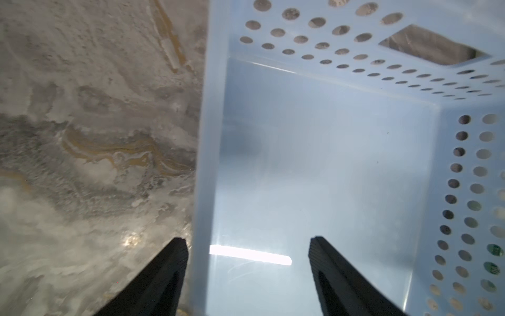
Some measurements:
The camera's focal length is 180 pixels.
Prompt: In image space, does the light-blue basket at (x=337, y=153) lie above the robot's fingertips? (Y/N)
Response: Y.

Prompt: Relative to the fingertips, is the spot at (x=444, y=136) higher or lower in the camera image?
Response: Higher.

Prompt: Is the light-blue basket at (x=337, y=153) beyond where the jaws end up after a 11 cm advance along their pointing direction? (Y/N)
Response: N.

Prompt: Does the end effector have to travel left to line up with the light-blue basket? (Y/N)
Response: N.

